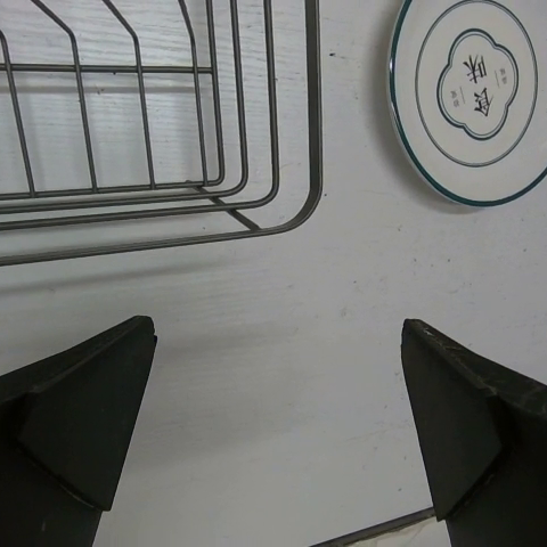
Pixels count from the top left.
**Question:** If the end effector travels 130 millimeters straight along where it's pointed, does it stop short of the white plate located at (486, 80)?
**Answer:** yes

**Question:** what's the side-to-side gap from the fingers to the white plate located at (486, 80)
No need to be exact. Tell me briefly.
**Answer:** 152 millimeters right.

